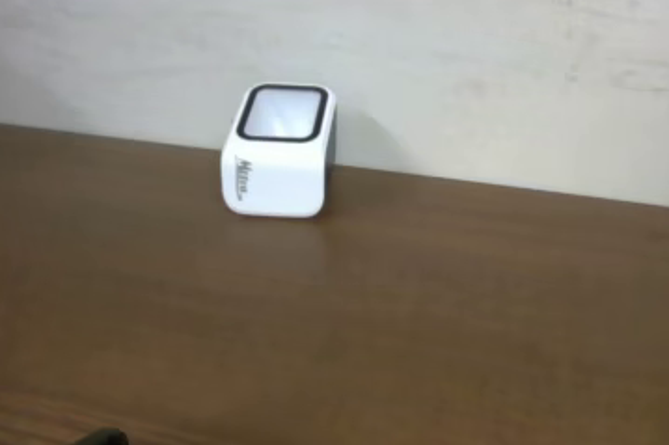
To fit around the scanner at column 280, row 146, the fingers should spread 9.5 centimeters.
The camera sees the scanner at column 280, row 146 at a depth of 52.5 centimeters.
